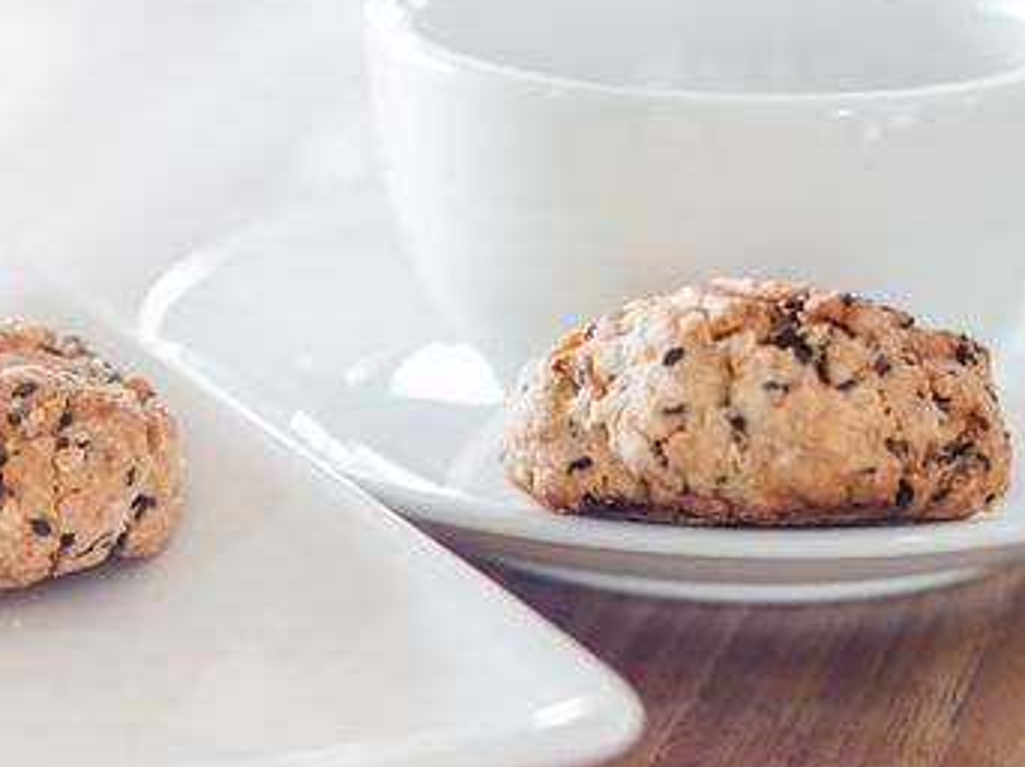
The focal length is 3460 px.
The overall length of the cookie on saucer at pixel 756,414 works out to 0.06 metres.
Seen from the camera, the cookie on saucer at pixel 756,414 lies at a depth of 0.40 metres.
